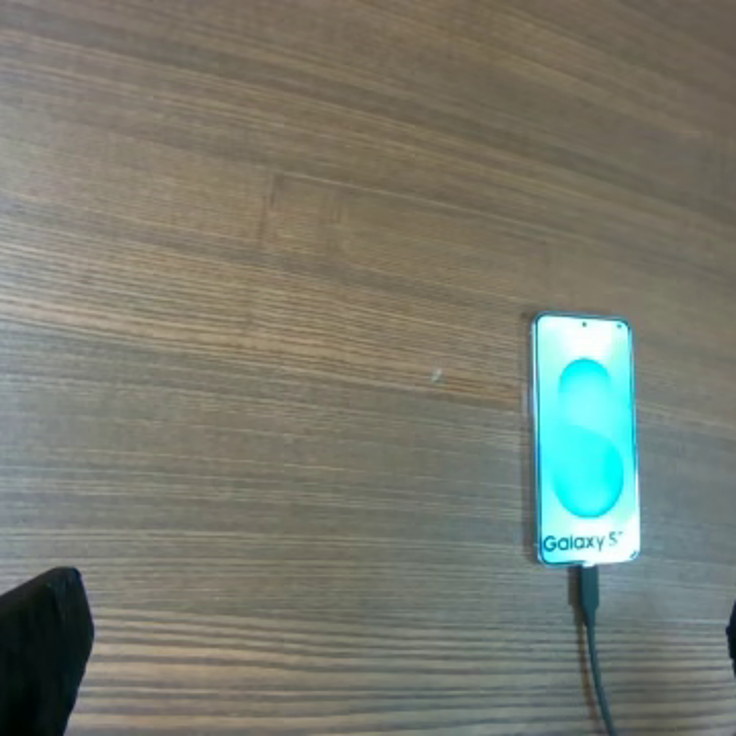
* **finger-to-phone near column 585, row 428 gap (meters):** 0.314
